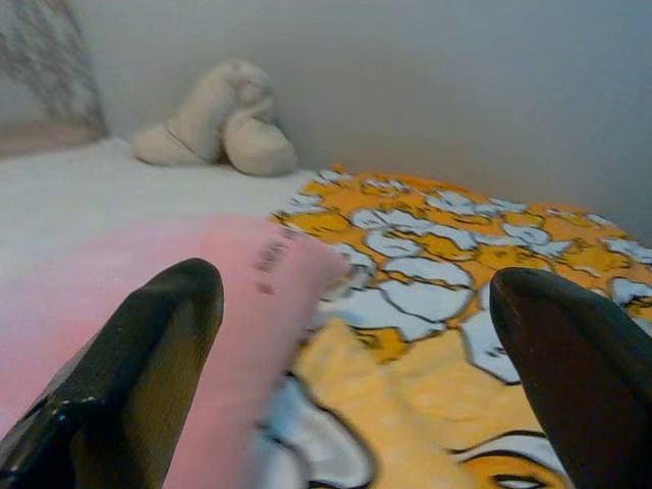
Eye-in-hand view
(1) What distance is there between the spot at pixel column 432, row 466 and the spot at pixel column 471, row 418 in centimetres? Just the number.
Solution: 11.1
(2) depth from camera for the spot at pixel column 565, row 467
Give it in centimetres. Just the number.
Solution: 7.8
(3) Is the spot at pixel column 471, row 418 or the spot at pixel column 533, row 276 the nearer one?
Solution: spot at pixel column 533, row 276
